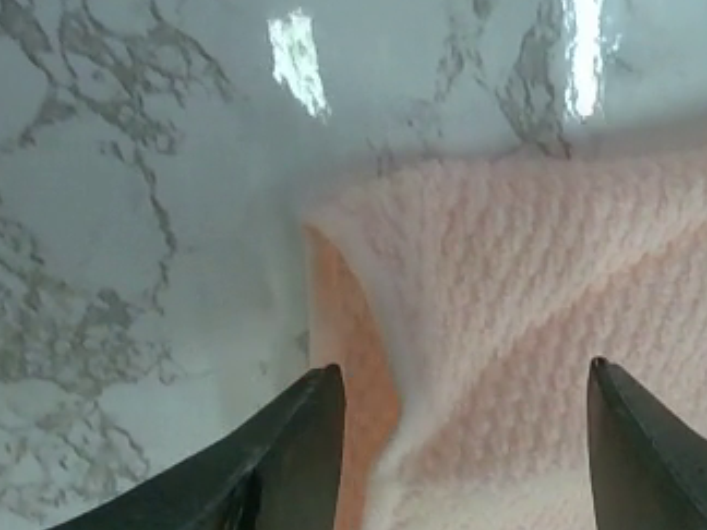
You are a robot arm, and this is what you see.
Is the point at (448, 31) nearer than 10 centimetres to the camera or not?
(A) Yes
(B) No
Answer: B
Is the point at (402, 20) nearer than 7.7 centimetres to the camera or not?
(A) No
(B) Yes
Answer: A
Is the point at (304, 27) nearer than 8 centimetres to the camera or not?
(A) Yes
(B) No
Answer: B
Is the point at (526, 118) nearer than 39 centimetres to the camera or not?
(A) Yes
(B) No
Answer: A
Is the point at (212, 432) nearer than 20 centimetres to the camera or not?
(A) Yes
(B) No
Answer: A
Is the point at (516, 92) nearer than 36 centimetres to the camera or not?
(A) Yes
(B) No
Answer: A
Please estimate how far the point at (402, 20) lies from the point at (424, 62).
Answer: 0.9 centimetres
